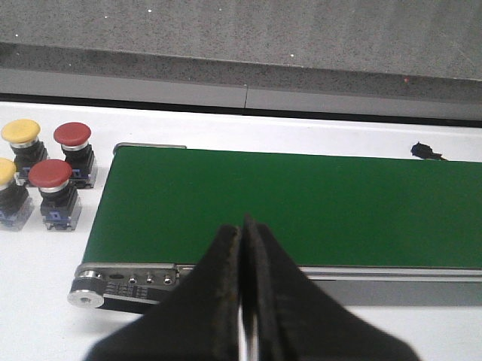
Q1. For the gripper to line itself up with the red button located at (71, 134), does it need to move left or right?
A1. left

Q2. Quick question: if the gripper goes left, does it move toward the yellow button located at (22, 131)? True or false?
A2. true

